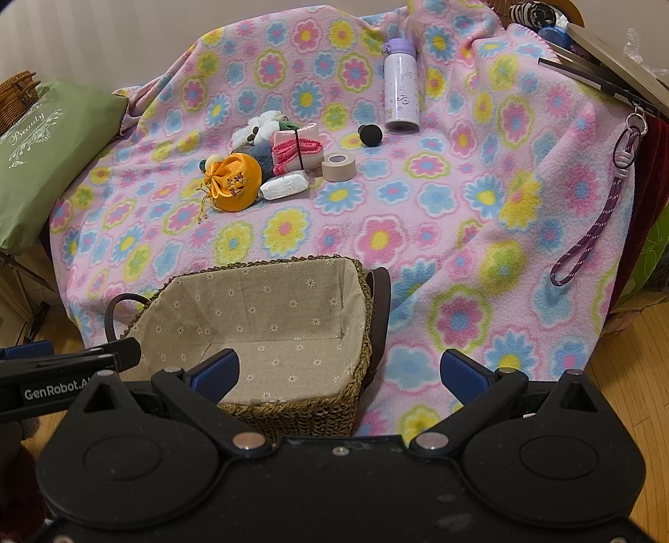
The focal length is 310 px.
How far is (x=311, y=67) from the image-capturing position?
19.48 inches

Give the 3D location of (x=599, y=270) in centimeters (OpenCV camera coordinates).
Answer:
(23.2, -0.6, 21.1)

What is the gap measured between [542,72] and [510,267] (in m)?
0.226

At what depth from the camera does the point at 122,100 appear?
0.524m

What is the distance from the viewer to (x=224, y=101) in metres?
0.531

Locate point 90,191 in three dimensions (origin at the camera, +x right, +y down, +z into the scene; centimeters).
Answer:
(-51.3, -17.5, 46.4)

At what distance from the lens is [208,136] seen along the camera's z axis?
0.547 m

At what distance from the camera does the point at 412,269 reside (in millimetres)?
312

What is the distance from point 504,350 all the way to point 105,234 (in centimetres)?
60.5

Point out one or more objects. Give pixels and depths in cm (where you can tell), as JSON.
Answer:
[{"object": "green pillow", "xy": [46, 154]}, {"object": "tape roll", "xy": [338, 166], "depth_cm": 40.5}, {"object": "white wrapped pack", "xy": [285, 186], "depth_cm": 38.5}, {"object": "black knob", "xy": [371, 134], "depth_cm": 48.3}, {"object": "black band", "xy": [298, 148]}, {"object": "orange satin drawstring pouch", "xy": [232, 181], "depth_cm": 37.7}]

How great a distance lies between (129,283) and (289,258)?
0.763 ft

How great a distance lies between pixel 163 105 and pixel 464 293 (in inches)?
27.22

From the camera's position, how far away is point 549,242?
247 millimetres

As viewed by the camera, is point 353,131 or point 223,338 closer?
point 223,338

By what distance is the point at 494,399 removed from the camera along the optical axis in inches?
2.76

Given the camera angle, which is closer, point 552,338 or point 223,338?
point 552,338

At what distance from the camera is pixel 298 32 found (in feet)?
1.503

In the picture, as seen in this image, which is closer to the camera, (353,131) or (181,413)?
(181,413)
